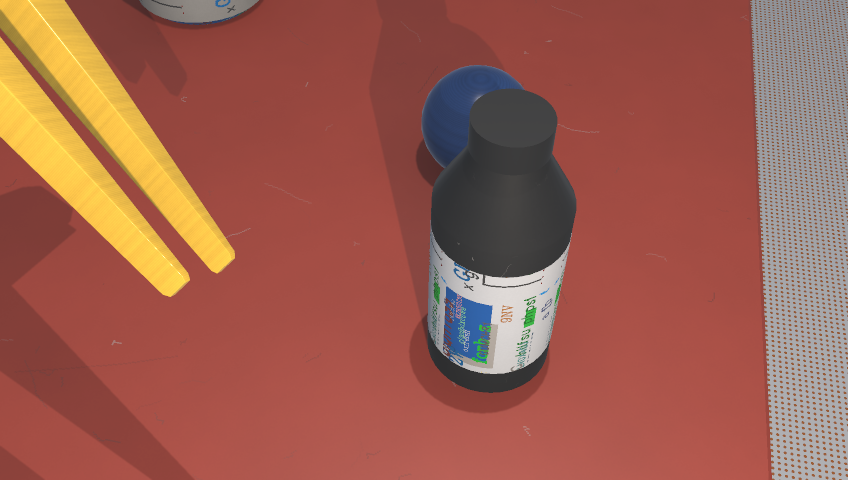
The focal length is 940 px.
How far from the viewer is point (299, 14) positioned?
1.898 ft

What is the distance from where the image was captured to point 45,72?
293 millimetres

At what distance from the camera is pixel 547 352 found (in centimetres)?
41.5

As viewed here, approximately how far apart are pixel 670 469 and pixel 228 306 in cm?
20.6

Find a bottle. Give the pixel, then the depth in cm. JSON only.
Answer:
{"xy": [499, 245], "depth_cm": 33.4}

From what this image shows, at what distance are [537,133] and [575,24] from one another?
28.2cm

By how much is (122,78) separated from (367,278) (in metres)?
0.204

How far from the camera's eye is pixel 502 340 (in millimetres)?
375

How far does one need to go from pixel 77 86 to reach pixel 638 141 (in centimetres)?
31.1

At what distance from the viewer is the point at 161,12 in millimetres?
562

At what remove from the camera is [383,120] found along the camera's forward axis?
20.34 inches

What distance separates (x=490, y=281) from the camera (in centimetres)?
34.7

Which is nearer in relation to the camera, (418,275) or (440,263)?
(440,263)

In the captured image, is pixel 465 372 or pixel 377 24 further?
pixel 377 24

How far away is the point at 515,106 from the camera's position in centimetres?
32.5

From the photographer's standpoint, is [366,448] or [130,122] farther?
[366,448]

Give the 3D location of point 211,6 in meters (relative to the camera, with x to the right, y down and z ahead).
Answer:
(-0.125, -0.137, 0.555)

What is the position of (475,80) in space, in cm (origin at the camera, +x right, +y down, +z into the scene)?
(2.5, -7.6, 45.2)
